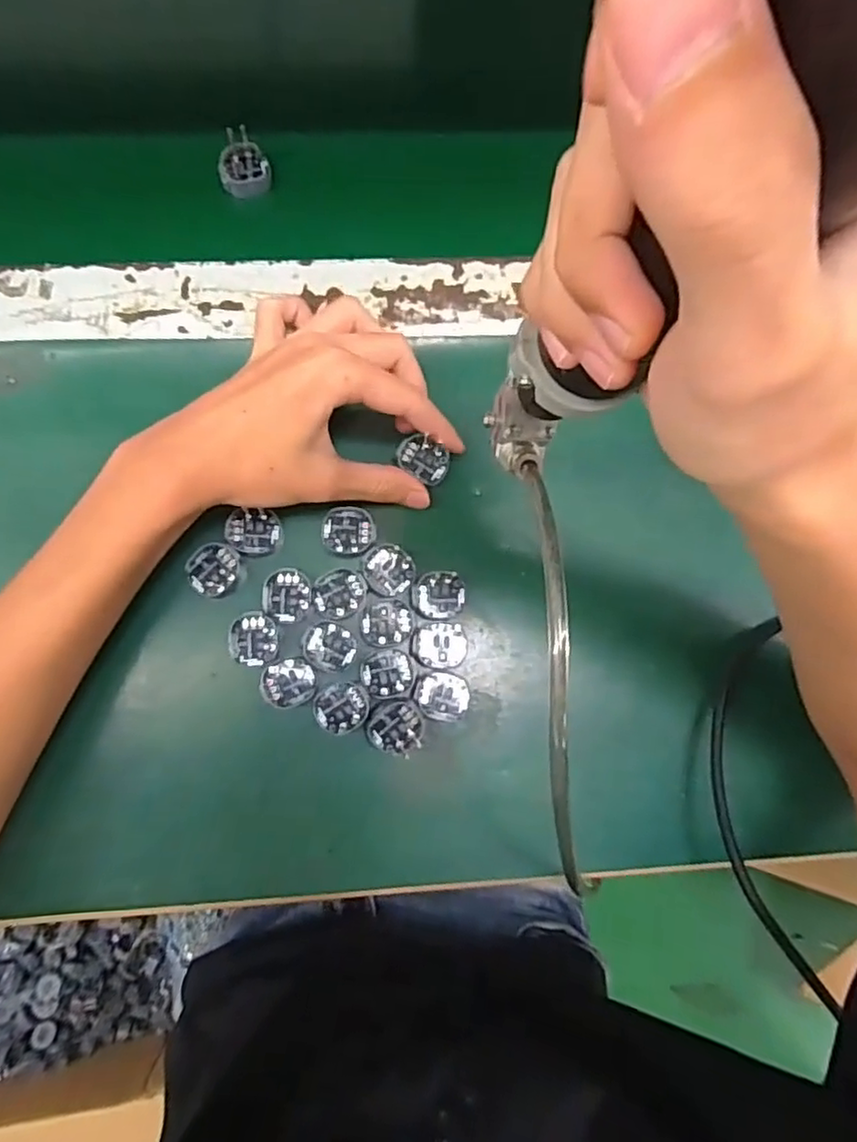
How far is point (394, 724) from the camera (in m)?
0.324
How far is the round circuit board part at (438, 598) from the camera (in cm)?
34.0
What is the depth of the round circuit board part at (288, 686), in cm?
32.7
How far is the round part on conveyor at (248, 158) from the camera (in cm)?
37.6
